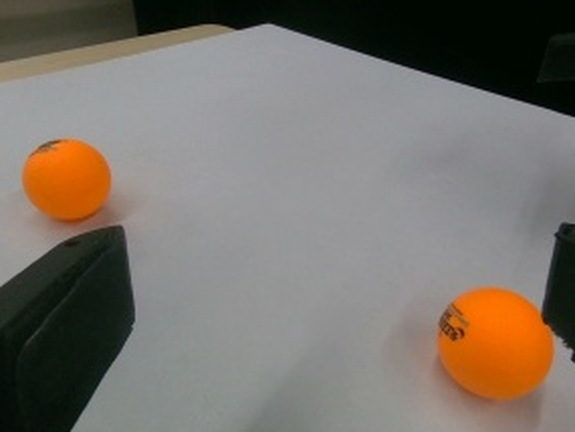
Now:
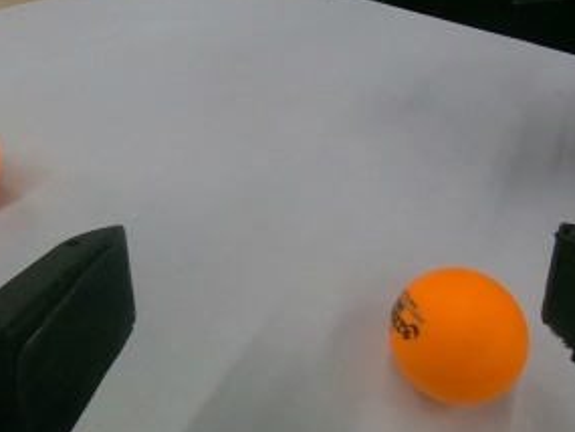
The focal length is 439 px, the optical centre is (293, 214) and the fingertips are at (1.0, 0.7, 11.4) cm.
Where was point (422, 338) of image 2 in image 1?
[467, 338]
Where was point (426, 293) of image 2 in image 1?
[470, 304]
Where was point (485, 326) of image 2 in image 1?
[518, 330]
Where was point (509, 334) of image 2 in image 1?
[537, 339]
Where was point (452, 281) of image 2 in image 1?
[491, 296]
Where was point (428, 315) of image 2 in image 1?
[472, 320]
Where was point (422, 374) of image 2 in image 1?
[465, 369]
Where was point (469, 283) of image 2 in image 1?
[504, 298]
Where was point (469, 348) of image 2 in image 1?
[505, 347]
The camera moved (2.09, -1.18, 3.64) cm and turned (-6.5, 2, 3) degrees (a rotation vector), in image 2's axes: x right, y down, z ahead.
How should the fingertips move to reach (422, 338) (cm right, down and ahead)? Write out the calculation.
Same point in image 1: (467, 338)
Lens distortion: small
Without the rotation = (467, 338) rotated by (6.5, -2, -3) degrees = (450, 276)
Parallax in y = 276 - 338 = -62 px
Pixels from centre = 276 - 214 = 62 px
Depth = (focal length · move down - pixels from centre · move ahead) / parallax = (439 · (-1.18) - 62 · 3.64) / (-62) = (-518.02 - 225.68) / (-62) = -743.7 / (-62) = 12.0 cm
Right of the camera = (x - centre x) · depth / focal length = (422 - 293) · 12.0 / 439 = 3.5 cm
Down from the camera = (y - centre y) · depth / focal length = (338 - 214) · 12.0 / 439 = 3.4 cm
From the fingertips = (right, down, depth) - fingertips = (3.5, 3.4, 12.0) - (1.0, 0.7, 11.4) = (2.5, 2.7, 0.6) cm
If I closed now, would that point be between the fingertips? no
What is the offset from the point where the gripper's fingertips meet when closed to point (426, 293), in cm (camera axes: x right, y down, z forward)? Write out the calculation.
Same point in image 1: (470, 304)
Lens distortion: small
Without the rotation = (470, 304) rotated by (6.5, -2, -3) degrees = (453, 244)
Parallax in y = 244 - 293 = -49 px
Pixels from centre = 244 - 214 = 30 px
Depth = (focal length · move down - pixels from centre · move ahead) / parallax = (439 · (-1.18) - 30 · 3.64) / (-49) = (-518.02 - 109.2) / (-49) = -627.22 / (-49) = 12.8 cm
Right of the camera = (x - centre x) · depth / focal length = (426 - 293) · 12.8 / 439 = 3.9 cm
Down from the camera = (y - centre y) · depth / focal length = (293 - 214) · 12.8 / 439 = 2.3 cm
From the fingertips = (right, down, depth) - fingertips = (3.9, 2.3, 12.8) - (1.0, 0.7, 11.4) = (2.9, 1.6, 1.4) cm
If I closed now, would that point be between the fingertips? no
